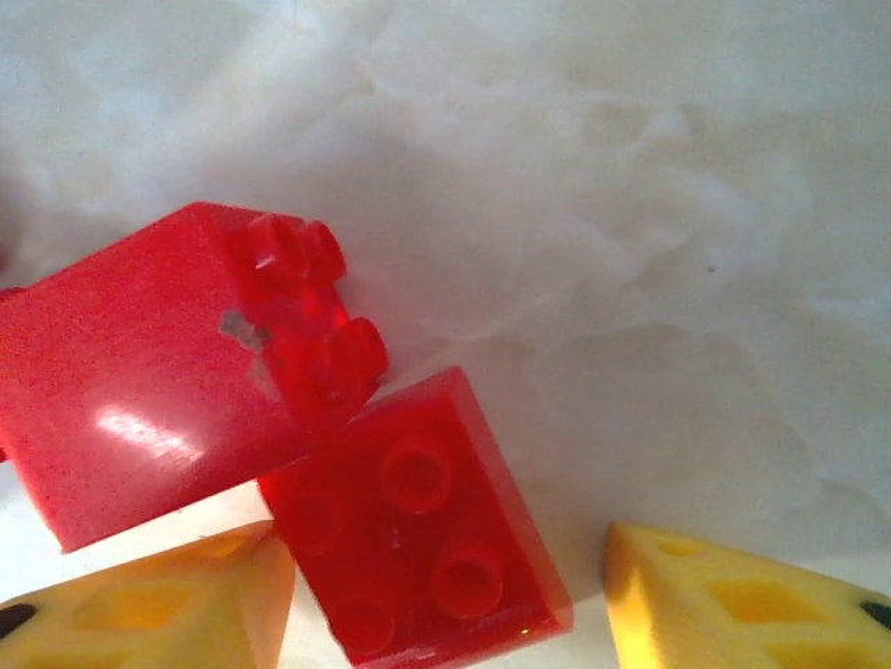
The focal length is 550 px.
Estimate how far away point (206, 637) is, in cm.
6.2
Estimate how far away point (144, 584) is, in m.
0.070
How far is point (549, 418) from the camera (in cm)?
9.2
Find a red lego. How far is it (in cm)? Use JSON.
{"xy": [181, 363], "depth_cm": 6.4}
